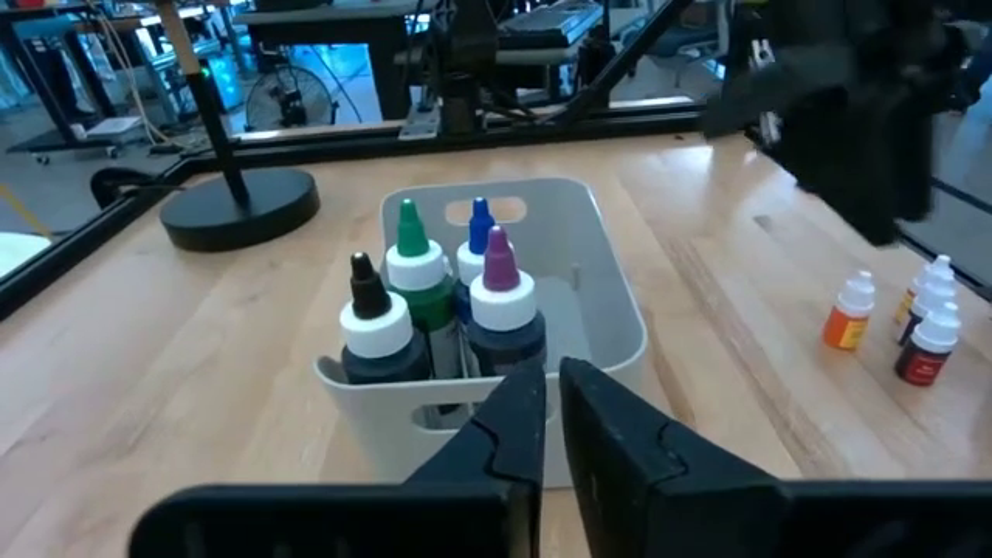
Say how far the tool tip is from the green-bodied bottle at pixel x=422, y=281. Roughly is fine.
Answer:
14 centimetres
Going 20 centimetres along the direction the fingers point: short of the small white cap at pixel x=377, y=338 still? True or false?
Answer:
False
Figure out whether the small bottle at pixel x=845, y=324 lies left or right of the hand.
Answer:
Right
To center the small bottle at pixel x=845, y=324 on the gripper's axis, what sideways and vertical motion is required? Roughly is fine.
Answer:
Right by 20 centimetres, down by 7 centimetres
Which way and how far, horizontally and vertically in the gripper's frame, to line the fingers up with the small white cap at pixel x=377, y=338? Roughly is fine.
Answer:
Left by 6 centimetres, down by 3 centimetres
